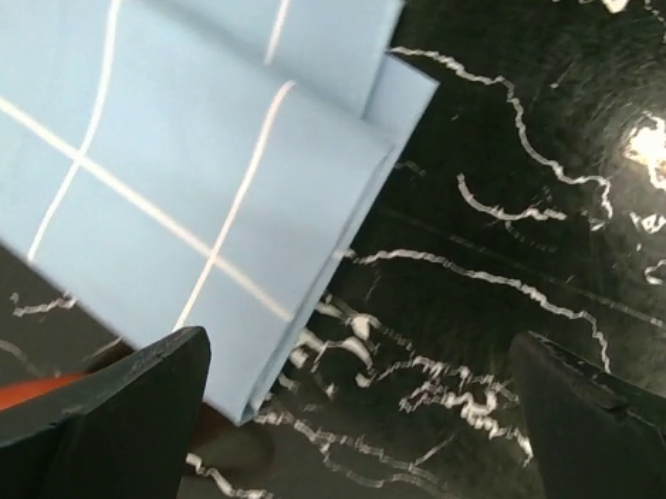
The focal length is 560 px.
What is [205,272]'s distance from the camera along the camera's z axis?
0.771 ft

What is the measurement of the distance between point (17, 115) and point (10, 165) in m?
0.02

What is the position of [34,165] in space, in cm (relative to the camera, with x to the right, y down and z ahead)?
(-13.8, -3.9, 26.7)

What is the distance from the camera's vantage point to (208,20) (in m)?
0.23

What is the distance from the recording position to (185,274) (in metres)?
0.24

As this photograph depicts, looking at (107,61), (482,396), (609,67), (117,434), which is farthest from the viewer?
(107,61)

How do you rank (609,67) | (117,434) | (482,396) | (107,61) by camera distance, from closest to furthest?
(117,434)
(609,67)
(482,396)
(107,61)

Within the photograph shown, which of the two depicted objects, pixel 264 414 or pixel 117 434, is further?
pixel 264 414

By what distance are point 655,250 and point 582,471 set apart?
0.358ft

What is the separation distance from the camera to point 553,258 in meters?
0.19

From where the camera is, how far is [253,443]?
0.846ft

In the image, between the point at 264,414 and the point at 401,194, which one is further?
the point at 264,414

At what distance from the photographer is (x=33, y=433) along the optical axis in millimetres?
79

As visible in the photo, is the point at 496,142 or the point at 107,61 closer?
the point at 496,142

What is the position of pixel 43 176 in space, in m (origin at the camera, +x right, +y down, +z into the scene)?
(-0.134, -0.034, 0.265)

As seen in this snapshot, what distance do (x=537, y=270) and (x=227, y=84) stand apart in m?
0.14

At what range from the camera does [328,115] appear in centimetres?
20.6

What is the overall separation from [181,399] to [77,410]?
0.132 ft

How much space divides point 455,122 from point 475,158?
1.5 cm

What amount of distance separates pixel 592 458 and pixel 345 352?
0.14 metres

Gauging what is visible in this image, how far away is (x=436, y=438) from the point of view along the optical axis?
0.22 metres

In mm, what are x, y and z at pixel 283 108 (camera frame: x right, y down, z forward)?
(-18, -53, 211)

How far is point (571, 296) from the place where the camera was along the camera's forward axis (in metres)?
0.19
